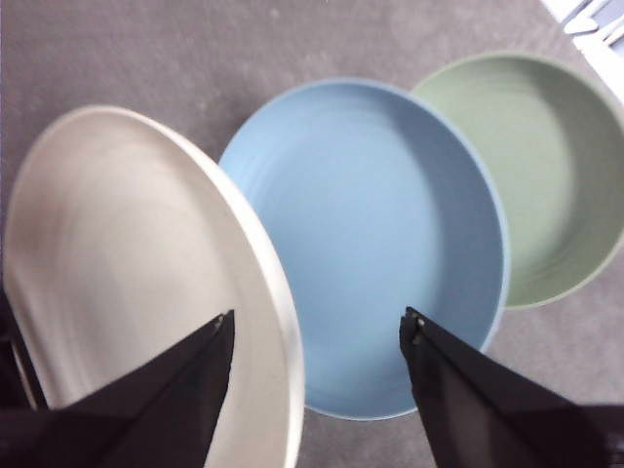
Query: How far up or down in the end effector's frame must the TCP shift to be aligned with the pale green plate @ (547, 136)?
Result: Up 24 millimeters.
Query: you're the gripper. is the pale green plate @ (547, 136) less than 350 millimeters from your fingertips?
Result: Yes.
